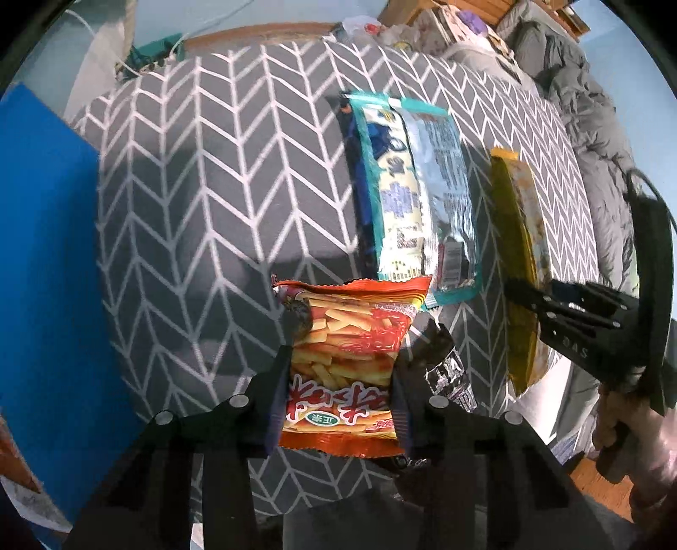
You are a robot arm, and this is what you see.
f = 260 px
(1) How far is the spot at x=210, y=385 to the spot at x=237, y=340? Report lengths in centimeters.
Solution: Around 3.6 cm
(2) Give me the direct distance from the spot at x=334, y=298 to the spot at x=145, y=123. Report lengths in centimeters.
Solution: Around 18.3 cm
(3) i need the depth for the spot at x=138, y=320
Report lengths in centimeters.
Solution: Around 12.8 cm
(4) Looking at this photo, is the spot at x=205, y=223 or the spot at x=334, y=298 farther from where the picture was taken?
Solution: The spot at x=205, y=223
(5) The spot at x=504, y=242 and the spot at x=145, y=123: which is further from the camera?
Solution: The spot at x=504, y=242
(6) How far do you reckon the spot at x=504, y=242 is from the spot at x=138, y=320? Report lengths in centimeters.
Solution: Around 29.0 cm
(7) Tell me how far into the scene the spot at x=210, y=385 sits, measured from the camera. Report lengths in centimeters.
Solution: Around 14.2 cm
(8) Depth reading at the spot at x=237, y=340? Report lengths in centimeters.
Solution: Around 14.6 cm
